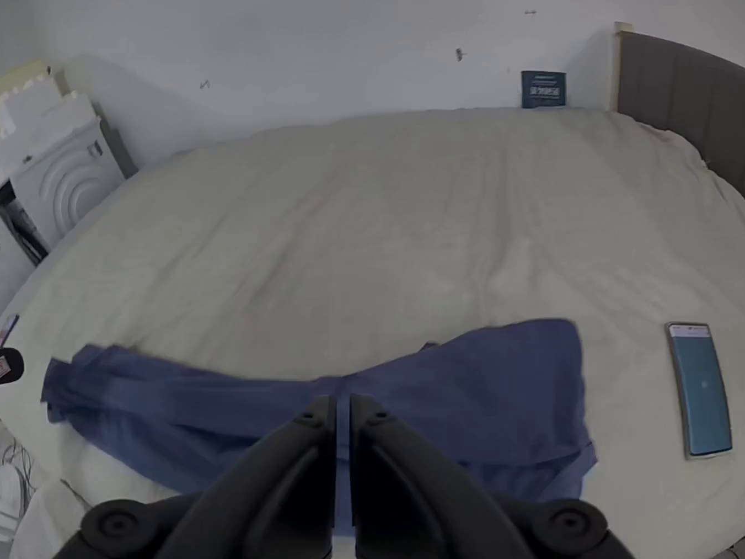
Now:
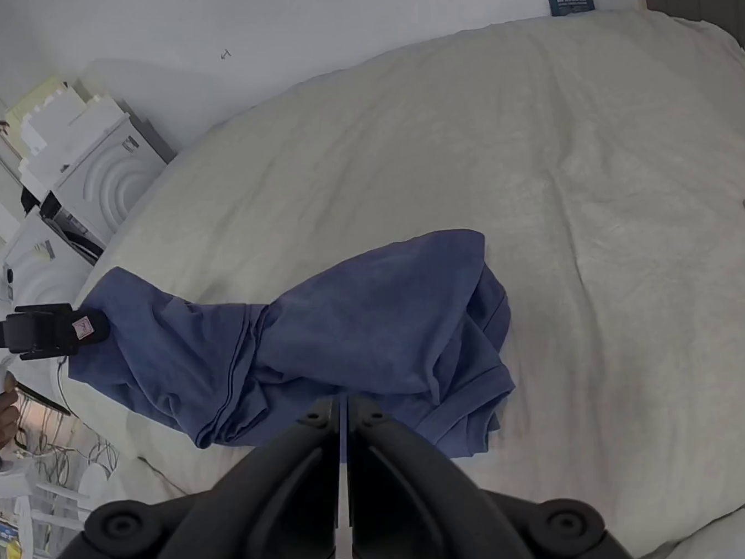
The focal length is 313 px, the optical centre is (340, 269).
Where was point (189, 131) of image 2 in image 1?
[155, 150]
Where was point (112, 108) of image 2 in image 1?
[85, 108]
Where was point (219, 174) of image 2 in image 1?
[172, 211]
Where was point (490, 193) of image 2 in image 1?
[416, 299]
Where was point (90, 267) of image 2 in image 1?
[31, 268]
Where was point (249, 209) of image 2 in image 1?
[193, 261]
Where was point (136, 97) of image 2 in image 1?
[112, 102]
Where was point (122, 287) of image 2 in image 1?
moved
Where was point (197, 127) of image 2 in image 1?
[162, 148]
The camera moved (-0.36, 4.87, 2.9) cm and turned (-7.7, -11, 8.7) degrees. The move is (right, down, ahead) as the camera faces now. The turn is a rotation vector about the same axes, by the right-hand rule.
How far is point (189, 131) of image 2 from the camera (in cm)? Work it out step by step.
Same point in image 1: (155, 150)
Lens distortion: too large to triangulate
Depth ≈ 137.1 cm
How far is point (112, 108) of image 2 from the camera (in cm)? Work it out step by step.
Same point in image 1: (85, 108)
Lens distortion: too large to triangulate
Depth ≈ 115.3 cm
